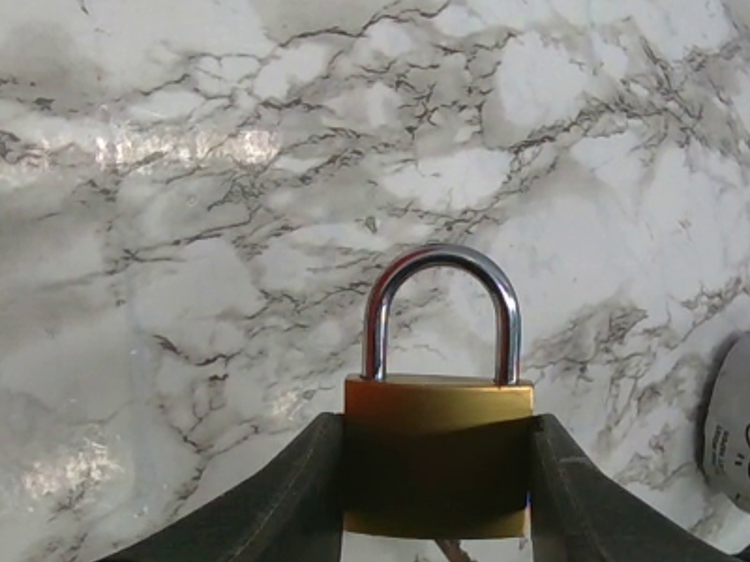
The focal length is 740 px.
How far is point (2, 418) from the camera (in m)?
0.204
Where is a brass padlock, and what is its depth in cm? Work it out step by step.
Pixel: (437, 459)
Endpoints: (433, 538), (443, 246)
Apparent size = sqrt((443 - 433)^2 + (538 - 246)^2) = 292 px
True size: about 5.6 cm
Distance = focal length * true size / apparent size = 740 * 5.6 / 292 = 14.2 cm
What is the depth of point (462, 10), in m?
0.310
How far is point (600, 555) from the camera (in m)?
0.078
